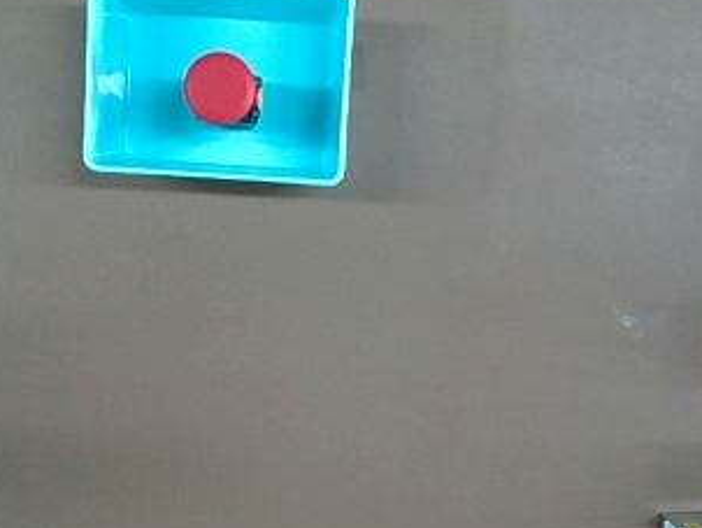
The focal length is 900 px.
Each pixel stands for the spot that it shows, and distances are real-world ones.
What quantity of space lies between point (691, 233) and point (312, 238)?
24.5 cm

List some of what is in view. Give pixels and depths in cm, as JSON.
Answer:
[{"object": "cyan bin", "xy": [105, 91], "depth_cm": 51.7}]

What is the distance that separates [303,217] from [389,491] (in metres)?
0.19

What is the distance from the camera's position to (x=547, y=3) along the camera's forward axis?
0.57 metres

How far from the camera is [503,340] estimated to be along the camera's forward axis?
0.59 metres

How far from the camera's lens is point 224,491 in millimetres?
584

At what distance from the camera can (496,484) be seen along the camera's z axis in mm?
595

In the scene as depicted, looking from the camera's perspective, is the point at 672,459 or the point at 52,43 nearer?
the point at 52,43

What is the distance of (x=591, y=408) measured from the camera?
1.952ft

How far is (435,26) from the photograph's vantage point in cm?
56.9

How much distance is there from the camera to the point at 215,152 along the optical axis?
0.57 meters

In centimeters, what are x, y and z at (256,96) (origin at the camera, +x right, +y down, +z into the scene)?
(-5.4, -9.5, 51.9)

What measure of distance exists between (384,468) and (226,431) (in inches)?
4.20

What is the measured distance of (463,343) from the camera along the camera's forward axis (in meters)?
0.59

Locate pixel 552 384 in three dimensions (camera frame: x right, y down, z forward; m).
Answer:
(0.132, 0.080, 0.592)

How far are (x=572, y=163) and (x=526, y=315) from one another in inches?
3.96
